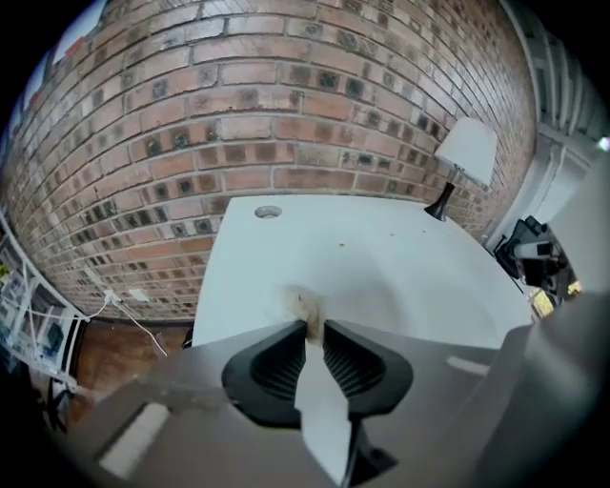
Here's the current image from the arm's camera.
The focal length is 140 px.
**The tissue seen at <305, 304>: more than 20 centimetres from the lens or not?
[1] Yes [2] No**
2

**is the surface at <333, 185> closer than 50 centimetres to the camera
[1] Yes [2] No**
1

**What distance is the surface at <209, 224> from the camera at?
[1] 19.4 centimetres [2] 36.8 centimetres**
2

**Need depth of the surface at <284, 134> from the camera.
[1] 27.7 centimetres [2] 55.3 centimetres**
1

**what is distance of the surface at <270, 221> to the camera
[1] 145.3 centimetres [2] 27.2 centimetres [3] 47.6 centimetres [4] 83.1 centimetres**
2

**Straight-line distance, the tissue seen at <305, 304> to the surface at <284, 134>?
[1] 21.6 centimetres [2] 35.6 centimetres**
2

